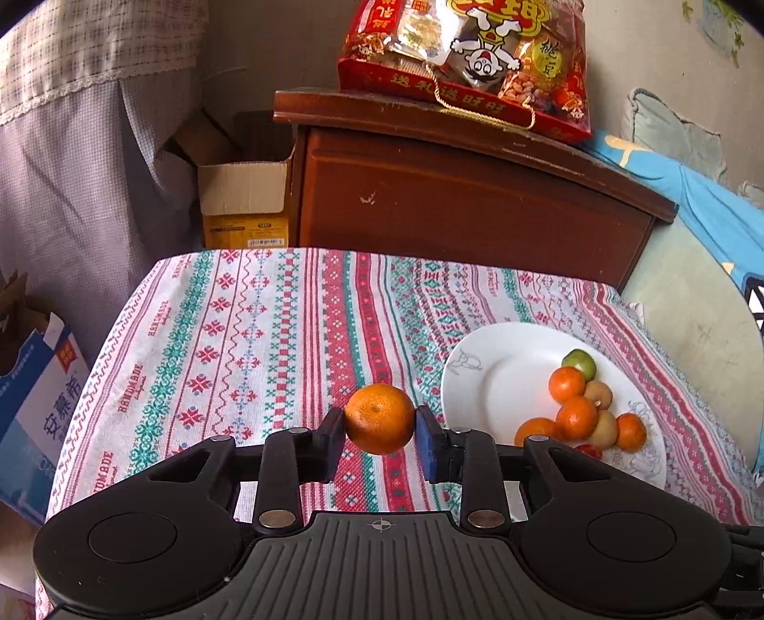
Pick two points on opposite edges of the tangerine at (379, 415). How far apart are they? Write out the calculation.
Physical span: about 2.9 cm
Endpoints: (379, 384), (379, 454)
Apparent span = 454 - 384 = 70 px
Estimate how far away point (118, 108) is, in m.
0.26
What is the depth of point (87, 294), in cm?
35.8
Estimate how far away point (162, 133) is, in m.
0.32
